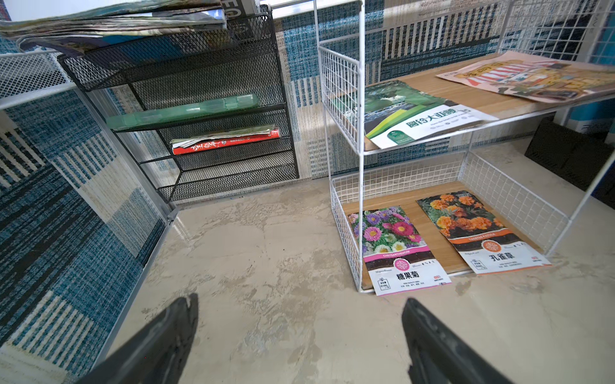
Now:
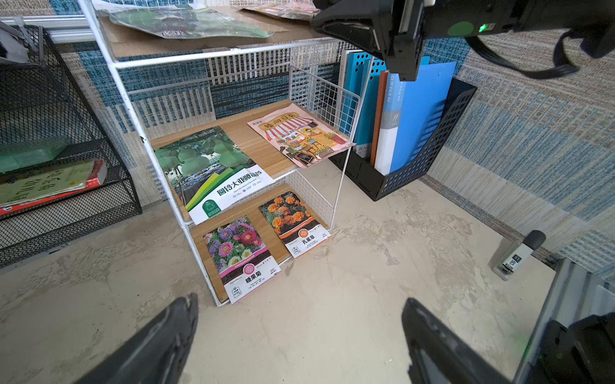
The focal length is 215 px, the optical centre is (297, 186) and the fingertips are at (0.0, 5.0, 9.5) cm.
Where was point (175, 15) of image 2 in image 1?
out of view
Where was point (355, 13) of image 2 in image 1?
out of view
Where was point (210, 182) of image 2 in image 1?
[397, 115]
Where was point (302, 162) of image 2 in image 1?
[552, 99]
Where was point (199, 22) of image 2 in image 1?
out of view
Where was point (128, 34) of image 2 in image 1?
out of view
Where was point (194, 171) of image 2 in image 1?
[374, 109]
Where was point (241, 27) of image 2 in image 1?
out of view
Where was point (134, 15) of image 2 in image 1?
out of view
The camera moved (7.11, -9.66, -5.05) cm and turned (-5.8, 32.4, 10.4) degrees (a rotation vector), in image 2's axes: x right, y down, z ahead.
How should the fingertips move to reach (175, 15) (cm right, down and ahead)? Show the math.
Match in image 1: out of view, so can't triangulate
Estimated depth ~ 19.9 cm
Right of the camera ~ -11.3 cm
Down from the camera ~ -14.9 cm
From the fingertips = (right, down, depth) - fingertips = (-11.3, -14.9, 19.9) - (0.0, 5.0, 9.5) = (-11.3, -19.9, 10.4) cm
Between the fingers? no
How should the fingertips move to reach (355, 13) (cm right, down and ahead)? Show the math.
Match in image 1: out of view, so can't triangulate
Estimated depth ~ 16.7 cm
Right of the camera ~ 4.5 cm
Down from the camera ~ -12.6 cm
From the fingertips = (right, down, depth) - fingertips = (4.5, -12.6, 16.7) - (0.0, 5.0, 9.5) = (4.5, -17.6, 7.2) cm
Between the fingers? no
